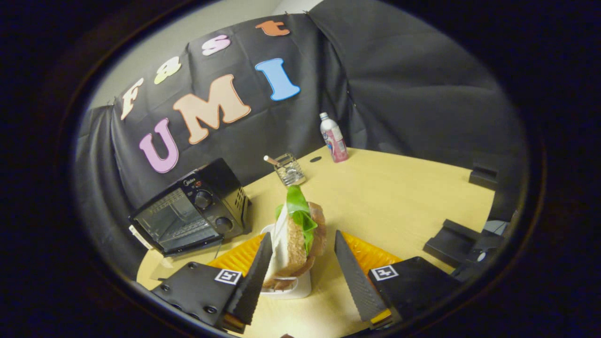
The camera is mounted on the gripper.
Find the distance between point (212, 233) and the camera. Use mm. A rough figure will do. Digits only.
290
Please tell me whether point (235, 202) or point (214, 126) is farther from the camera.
point (214, 126)
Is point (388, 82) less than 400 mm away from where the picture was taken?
No.
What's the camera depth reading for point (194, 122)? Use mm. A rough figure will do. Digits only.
582
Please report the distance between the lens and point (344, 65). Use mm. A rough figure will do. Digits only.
675
